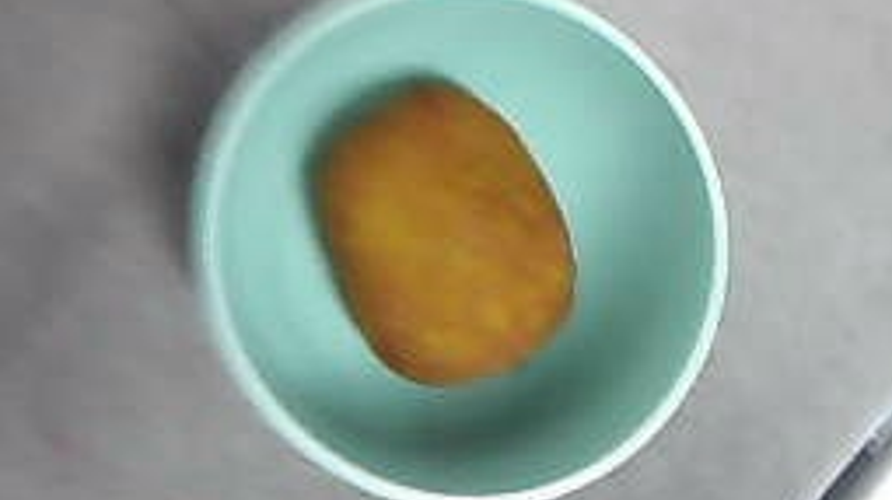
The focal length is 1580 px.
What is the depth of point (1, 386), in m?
0.395
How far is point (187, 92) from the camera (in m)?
0.421
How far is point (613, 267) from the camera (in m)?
0.394
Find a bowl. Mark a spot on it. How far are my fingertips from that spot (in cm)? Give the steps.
Where the fingertips would meet: at (427, 397), depth ≈ 12.3 cm
Bowl: at (522, 435), depth ≈ 37.2 cm
Forward = object depth - fingertip depth = 37.2 - 12.3 = 24.9 cm
Right of the fingertips ≈ 2.4 cm
Down from the fingertips ≈ 6.9 cm
Straight-line distance = √(forward² + right² + down²) = √(24.9² + 2.4² + 6.9²) = 25.9 cm
